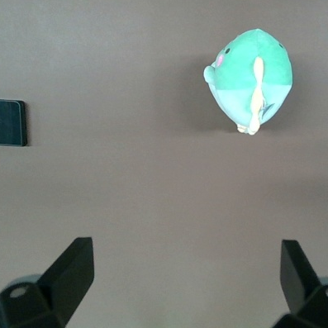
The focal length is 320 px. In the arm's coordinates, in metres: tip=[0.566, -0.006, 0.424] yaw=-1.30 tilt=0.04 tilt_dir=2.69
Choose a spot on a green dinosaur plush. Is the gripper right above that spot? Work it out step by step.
Green dinosaur plush: pixel (250, 79)
Where the gripper would land: (209, 129)
Offset right in the image ~ 0.057 m
Offset up in the image ~ 0.087 m
Image right, in the arm's axes = (cos(yaw), sin(yaw)) = (cos(-1.30), sin(-1.30)) = (0.267, -0.964)
Image up, in the arm's axes = (-sin(yaw), cos(yaw)) = (0.964, 0.267)
Move = offset right * image right + offset up * image up = 0.057 * (0.267, -0.964) + 0.087 * (0.964, 0.267) = (0.099, -0.032) m
Target = tip + move = (0.566, -0.006) + (0.099, -0.032) = (0.665, -0.038) m
Length of the move = sqrt(0.099**2 + (-0.032)**2) = 0.104 m
Lined up (within 0.02 m)? 0.104 >= 0.02, so no
